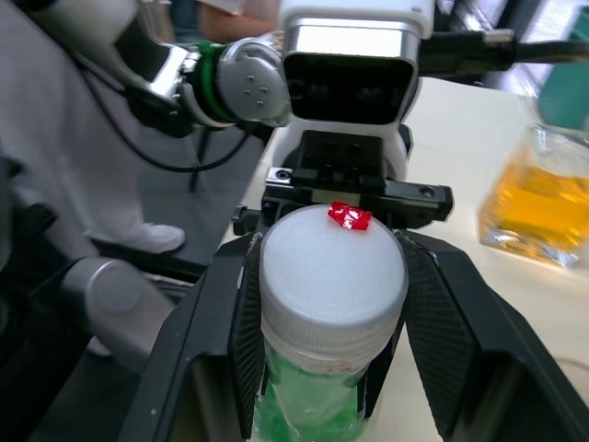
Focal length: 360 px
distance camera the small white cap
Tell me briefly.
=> The depth of the small white cap is 0.084 meters.
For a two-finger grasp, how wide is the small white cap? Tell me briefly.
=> Measured across, the small white cap comes to 0.034 meters.
